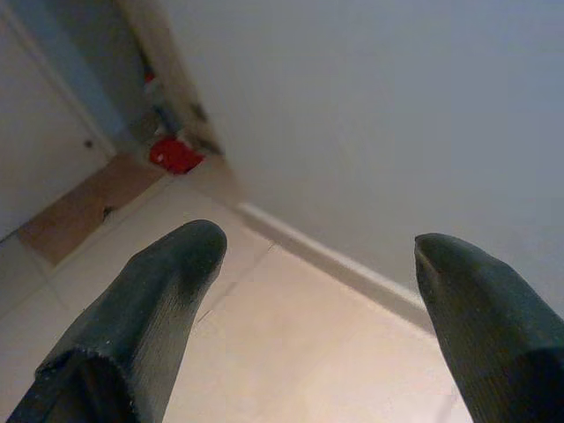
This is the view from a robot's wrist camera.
The distance between the lens and the surface at (474, 408) is 7 cm.
The z-distance from the camera to the surface at (262, 389) is 79 cm.
For the surface at (454, 369) versus the surface at (313, 225), the deeper object is the surface at (313, 225).
Comparing the surface at (262, 236) and the surface at (230, 354), the more distant object is the surface at (262, 236).
Looking through the camera, the surface at (138, 262) is about 7 cm away.
